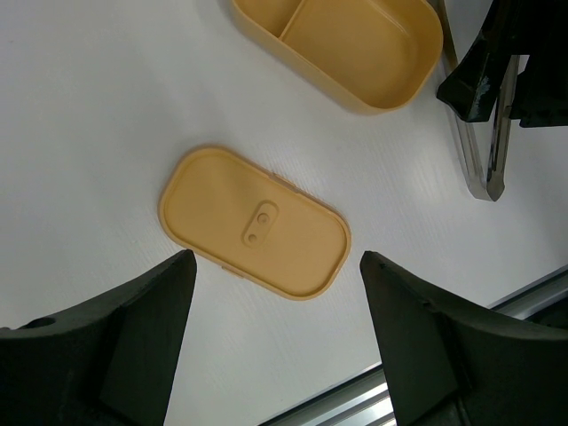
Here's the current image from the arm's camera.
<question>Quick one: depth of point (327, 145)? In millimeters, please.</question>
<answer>337 millimeters</answer>
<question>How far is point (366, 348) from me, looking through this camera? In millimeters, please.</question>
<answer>372 millimeters</answer>
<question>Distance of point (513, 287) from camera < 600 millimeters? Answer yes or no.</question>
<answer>yes</answer>
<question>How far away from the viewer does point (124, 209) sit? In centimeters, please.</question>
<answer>31.7 centimeters</answer>
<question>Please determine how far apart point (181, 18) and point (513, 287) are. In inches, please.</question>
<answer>17.5 inches</answer>
